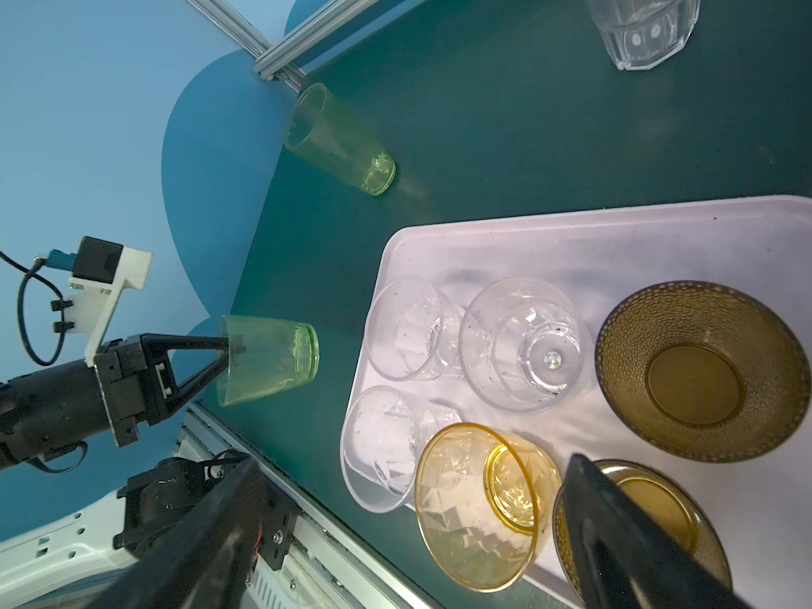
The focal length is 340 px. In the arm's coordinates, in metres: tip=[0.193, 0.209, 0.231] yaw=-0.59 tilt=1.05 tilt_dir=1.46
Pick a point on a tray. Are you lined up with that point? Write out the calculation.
Tray: at (790, 506)
Going straight down, the gripper lands at: (589, 464)
Gap right in the picture ≈ 0.098 m
Gap up in the picture ≈ -0.017 m
Picture right, in the arm's axes = (cos(yaw), sin(yaw)) = (cos(-0.59), sin(-0.59)) = (0.831, -0.556)
Picture up, in the arm's axes = (-sin(yaw), cos(yaw)) = (0.556, 0.831)
Move = gap right · picture right + gap up · picture up = 0.098 · (0.831, -0.556) + (-0.017) · (0.556, 0.831) = (0.072, -0.069) m
Goal = tip + move = (0.193, 0.209) + (0.072, -0.069) = (0.265, 0.140) m
Length of the move = √(0.072² + (-0.069)²) = 0.100 m
Lined up (within 0.02 m)? 0.100 ≥ 0.02, so no
